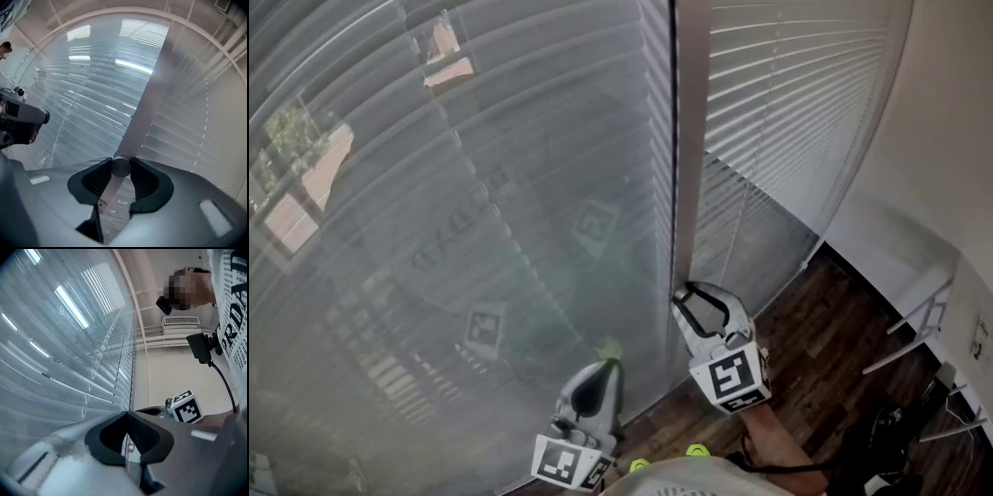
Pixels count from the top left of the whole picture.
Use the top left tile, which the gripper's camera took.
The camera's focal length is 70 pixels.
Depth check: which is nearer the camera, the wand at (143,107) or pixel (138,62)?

That would be the wand at (143,107).

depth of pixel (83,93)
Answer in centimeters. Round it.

Around 16 cm.

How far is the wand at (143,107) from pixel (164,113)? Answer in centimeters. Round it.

~7 cm

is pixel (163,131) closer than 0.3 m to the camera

Yes

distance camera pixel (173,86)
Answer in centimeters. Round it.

Maybe 15 cm.

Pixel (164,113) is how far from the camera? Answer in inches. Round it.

Roughly 6 in from the viewpoint.

